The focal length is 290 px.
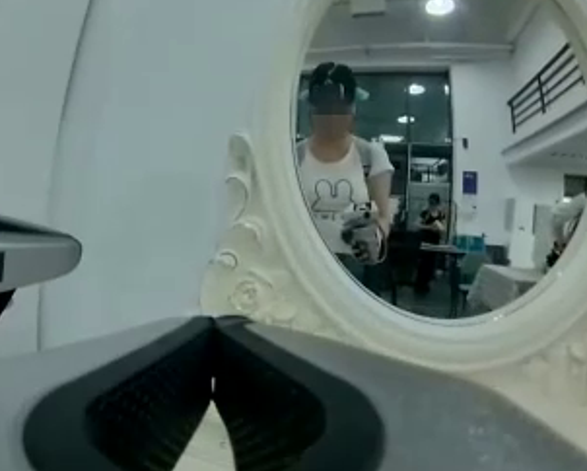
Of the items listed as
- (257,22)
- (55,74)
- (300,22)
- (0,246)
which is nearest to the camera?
(0,246)

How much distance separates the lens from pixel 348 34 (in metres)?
0.40

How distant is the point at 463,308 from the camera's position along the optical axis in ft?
1.29

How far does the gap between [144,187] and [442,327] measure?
52.9cm

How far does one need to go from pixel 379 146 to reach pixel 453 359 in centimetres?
28.6

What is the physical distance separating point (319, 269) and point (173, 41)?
51.4 cm

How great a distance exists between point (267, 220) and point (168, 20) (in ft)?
1.61

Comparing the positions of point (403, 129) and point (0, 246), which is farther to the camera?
point (403, 129)

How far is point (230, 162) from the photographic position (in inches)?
16.71

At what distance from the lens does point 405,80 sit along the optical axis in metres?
0.39

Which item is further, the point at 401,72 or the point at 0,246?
the point at 401,72

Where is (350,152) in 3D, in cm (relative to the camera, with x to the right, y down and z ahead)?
(8.3, -11.3, 41.0)

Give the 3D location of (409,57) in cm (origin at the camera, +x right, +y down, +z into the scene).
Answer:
(18.5, -25.1, 38.9)

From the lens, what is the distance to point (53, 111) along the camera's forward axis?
0.54 meters

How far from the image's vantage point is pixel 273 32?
422mm

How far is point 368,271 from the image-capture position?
40.5 cm

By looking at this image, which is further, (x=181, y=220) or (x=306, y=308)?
(x=181, y=220)

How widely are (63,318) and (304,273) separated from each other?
24.35 inches

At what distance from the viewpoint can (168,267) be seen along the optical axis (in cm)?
49.9

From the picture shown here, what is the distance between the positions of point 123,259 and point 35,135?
1.327 feet

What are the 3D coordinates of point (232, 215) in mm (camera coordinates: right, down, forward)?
(-89, -29, 428)

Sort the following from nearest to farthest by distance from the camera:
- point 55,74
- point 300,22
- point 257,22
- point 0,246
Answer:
point 0,246
point 300,22
point 257,22
point 55,74

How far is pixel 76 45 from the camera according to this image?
540 millimetres
